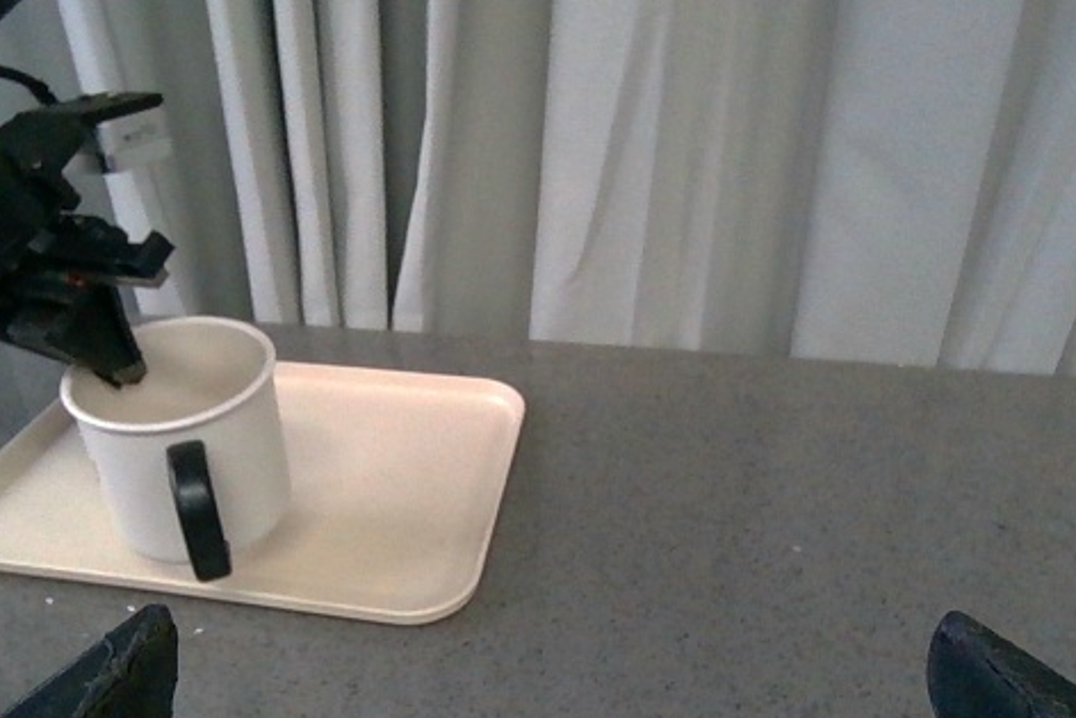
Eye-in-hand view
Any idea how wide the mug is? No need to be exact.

About 0.09 metres

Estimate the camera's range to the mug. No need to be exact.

About 0.40 metres

